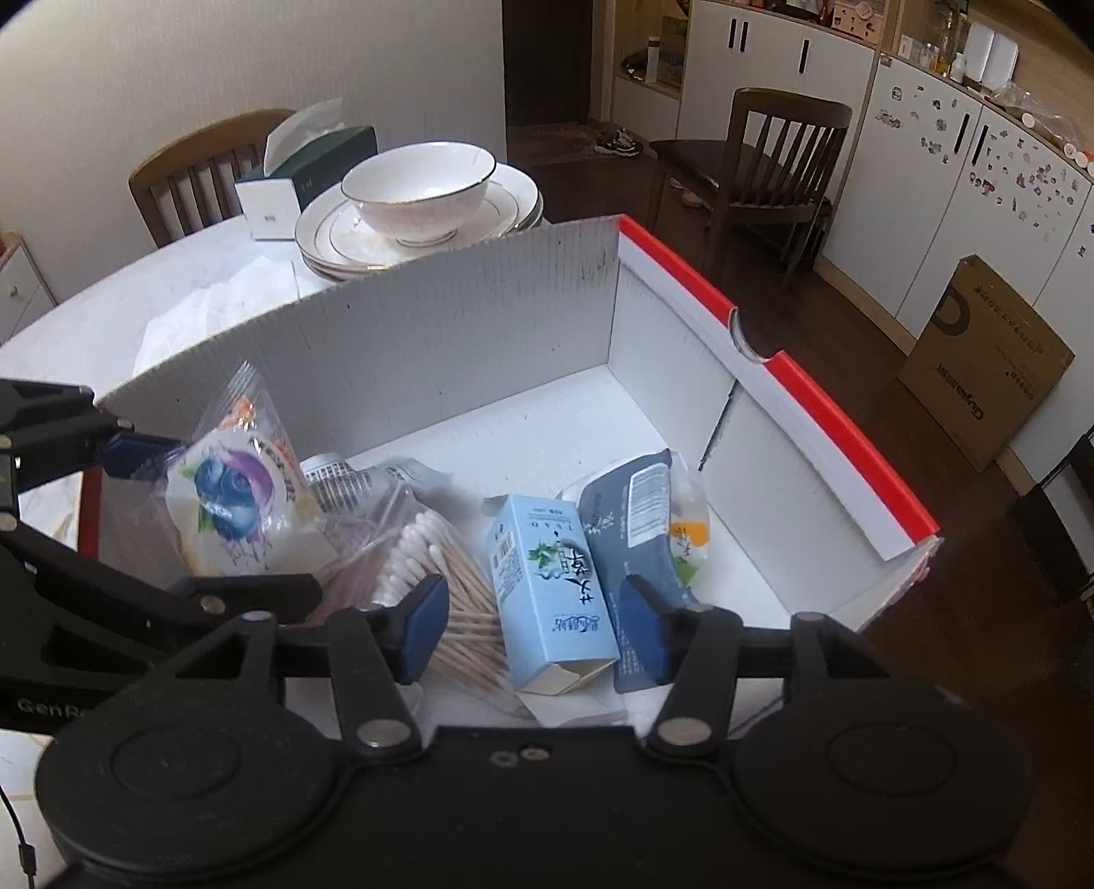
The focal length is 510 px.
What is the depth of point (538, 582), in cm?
17.5
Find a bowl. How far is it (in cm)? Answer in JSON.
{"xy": [438, 199], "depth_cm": 29.7}
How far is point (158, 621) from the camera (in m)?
0.091
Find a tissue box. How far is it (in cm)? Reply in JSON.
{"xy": [560, 640], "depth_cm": 16.2}
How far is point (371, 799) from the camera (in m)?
0.044
